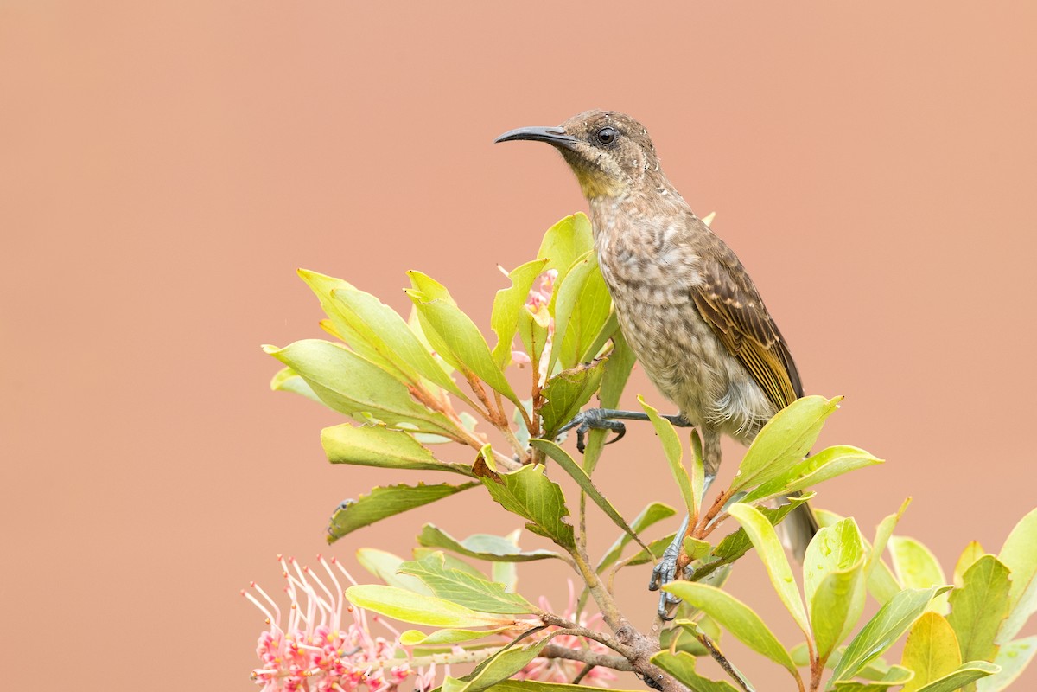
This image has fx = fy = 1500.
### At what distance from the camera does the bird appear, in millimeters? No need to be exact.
About 460 millimeters from the camera.

